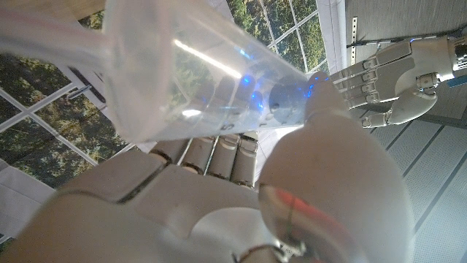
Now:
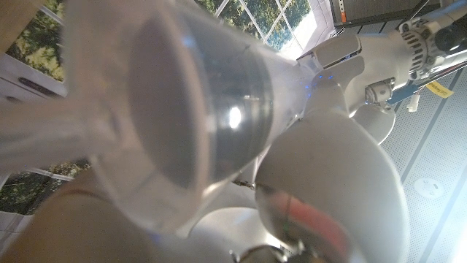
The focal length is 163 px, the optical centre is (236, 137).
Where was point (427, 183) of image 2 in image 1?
out of view
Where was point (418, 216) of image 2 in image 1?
out of view
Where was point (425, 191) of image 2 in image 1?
out of view
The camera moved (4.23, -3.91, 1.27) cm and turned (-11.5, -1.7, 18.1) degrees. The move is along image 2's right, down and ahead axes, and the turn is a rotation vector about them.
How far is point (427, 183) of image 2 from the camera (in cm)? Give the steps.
Match in image 1: out of view, so can't triangulate
Estimated depth ≈ 105.8 cm
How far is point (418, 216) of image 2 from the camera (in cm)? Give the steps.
Match in image 1: out of view, so can't triangulate
Estimated depth ≈ 103.1 cm
